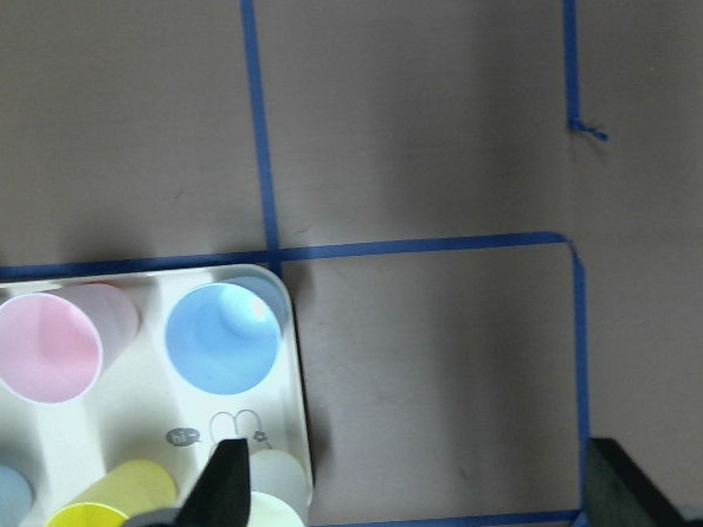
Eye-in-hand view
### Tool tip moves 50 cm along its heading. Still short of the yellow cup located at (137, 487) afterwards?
No

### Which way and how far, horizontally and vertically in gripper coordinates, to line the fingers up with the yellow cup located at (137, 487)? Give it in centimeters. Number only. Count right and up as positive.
[-19.4, -14.4]

